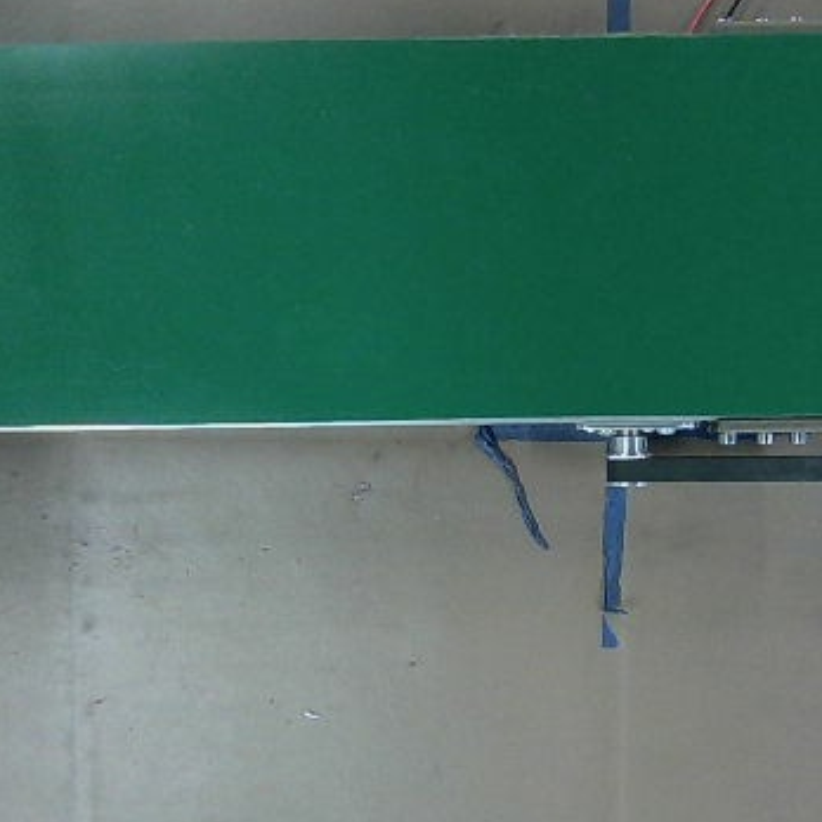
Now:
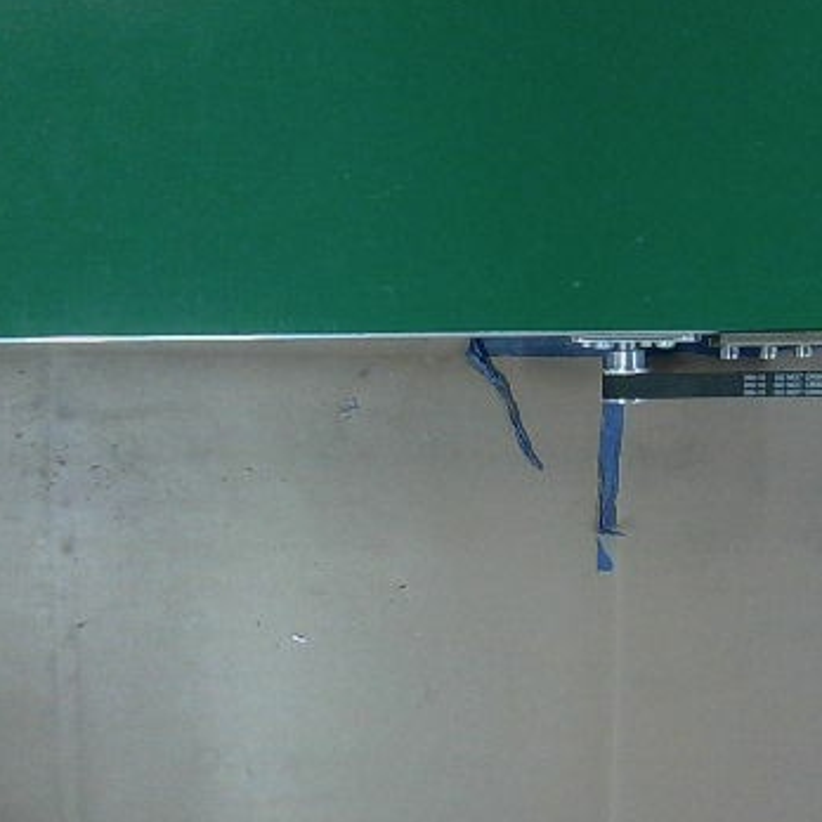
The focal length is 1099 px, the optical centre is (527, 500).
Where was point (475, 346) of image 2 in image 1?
[484, 431]
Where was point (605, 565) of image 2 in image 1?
[610, 642]
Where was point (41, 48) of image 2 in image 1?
[77, 155]
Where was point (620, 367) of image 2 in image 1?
[622, 452]
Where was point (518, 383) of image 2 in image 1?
[525, 467]
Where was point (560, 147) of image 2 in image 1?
[565, 246]
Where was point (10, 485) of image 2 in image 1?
[34, 565]
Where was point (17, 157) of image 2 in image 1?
[52, 256]
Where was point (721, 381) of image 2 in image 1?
[721, 466]
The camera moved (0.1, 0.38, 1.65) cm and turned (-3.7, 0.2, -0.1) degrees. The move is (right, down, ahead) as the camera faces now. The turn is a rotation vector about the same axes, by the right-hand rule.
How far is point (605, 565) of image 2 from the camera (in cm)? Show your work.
Match in image 1: (610, 642)
Lens distortion: small
Without the rotation = (610, 642) rotated by (3.7, -0.2, 0.1) degrees = (605, 570)
Parallax in y = 570 - 565 = 5 px, too small to triangulate
Estimated depth ~ 50.1 cm
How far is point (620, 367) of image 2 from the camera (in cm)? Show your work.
Match in image 1: (622, 452)
Lens distortion: small
Without the rotation = (622, 452) rotated by (3.7, -0.2, 0.1) degrees = (619, 381)
Parallax in y = 381 - 367 = 14 px
Pixels from centre = 381 - 500 = -119 px
Depth = (focal length * move down - pixels from centre * move ahead) / parallax = (1099 * 0.38 - (-119) * 1.65) / 14 = (417.62 - (-196.35)) / 14 = 613.97 / 14 = 43.9 cm
